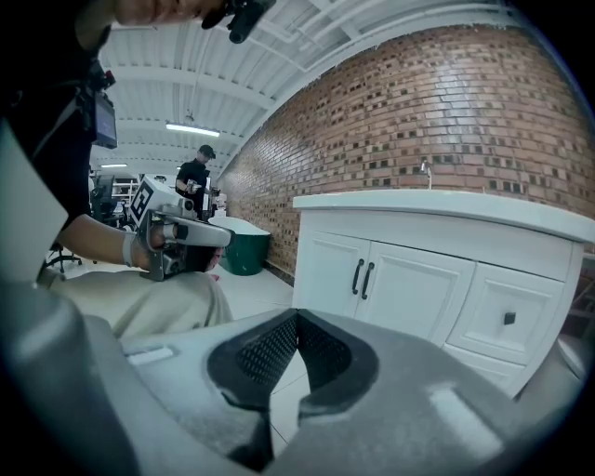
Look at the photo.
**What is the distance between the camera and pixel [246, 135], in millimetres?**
roughly 2754 millimetres

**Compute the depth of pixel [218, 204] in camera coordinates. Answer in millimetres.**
roughly 3299 millimetres

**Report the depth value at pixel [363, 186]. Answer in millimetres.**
roughly 868 millimetres

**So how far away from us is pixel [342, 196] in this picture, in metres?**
roughly 0.428 metres

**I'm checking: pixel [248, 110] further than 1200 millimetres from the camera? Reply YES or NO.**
YES

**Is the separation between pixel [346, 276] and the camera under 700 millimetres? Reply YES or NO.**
YES

